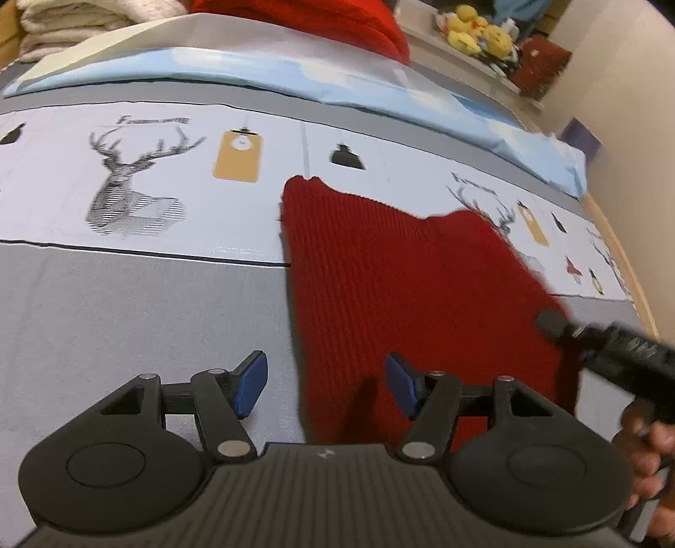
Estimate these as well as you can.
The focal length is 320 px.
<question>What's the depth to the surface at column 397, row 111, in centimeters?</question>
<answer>~64 centimeters</answer>
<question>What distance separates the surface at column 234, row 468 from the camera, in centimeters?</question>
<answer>~5 centimeters</answer>
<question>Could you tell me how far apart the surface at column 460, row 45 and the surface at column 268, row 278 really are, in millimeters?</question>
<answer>~1422 millimeters</answer>
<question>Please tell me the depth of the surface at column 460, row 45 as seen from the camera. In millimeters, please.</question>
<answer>~1020 millimeters</answer>
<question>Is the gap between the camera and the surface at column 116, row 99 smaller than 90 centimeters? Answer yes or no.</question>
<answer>yes</answer>
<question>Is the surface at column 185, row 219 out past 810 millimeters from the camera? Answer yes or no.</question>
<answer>no</answer>
